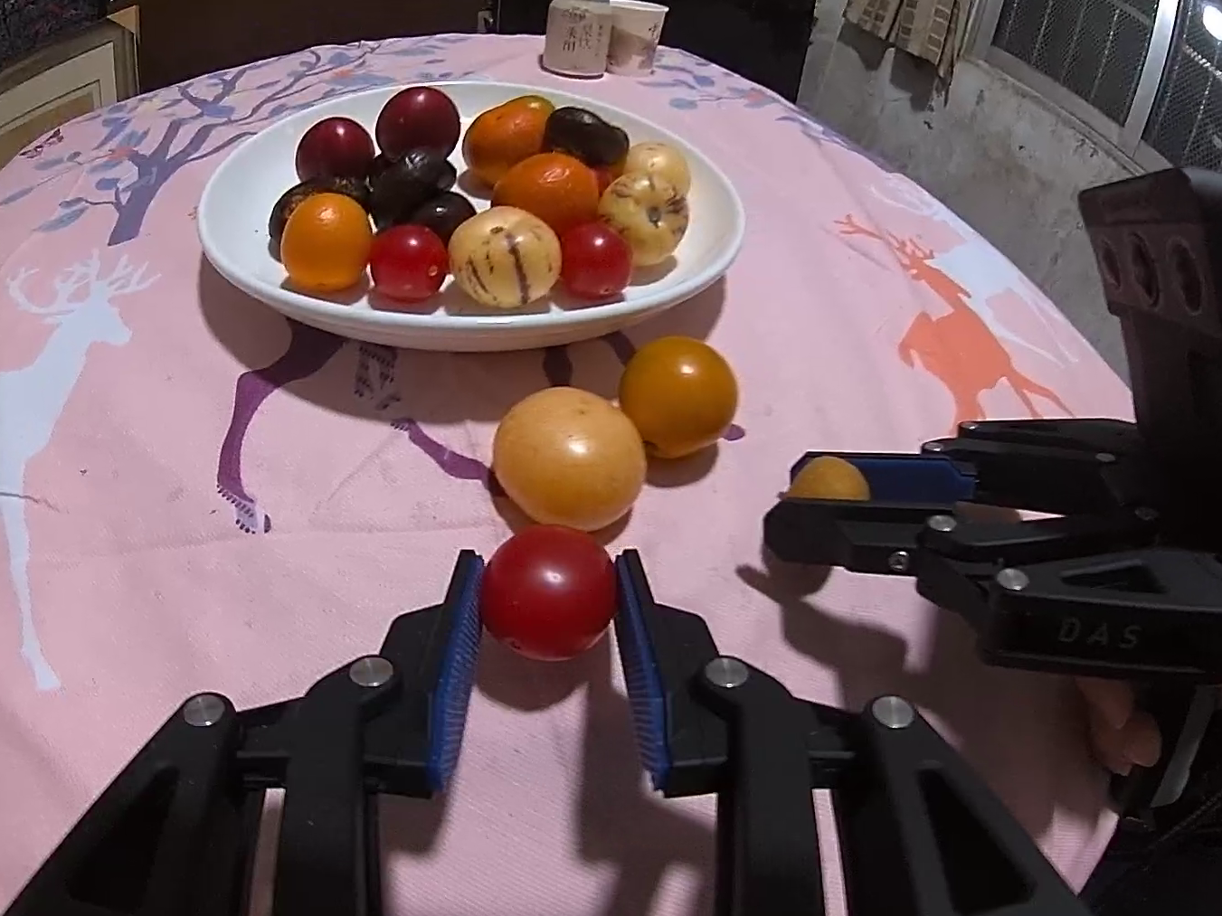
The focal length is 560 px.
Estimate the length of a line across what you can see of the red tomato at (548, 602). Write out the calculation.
True size ≈ 2.9 cm
Endpoints: (539, 659), (561, 527)
Size in the image = √((561 − 539)² + (659 − 527)²) = 134 px
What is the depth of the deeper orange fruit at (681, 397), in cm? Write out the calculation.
True size ≈ 3.7 cm
Endpoints: (649, 342), (710, 446)
Size in the image = √((710 − 649)² + (446 − 342)²) = 121 px
Distance from the camera = focal length × true size ÷ size in the image = 560 × 3.7 ÷ 121 = 17.1 cm
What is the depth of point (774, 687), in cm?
7.1
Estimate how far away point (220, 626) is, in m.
0.124
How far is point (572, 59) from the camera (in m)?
0.462
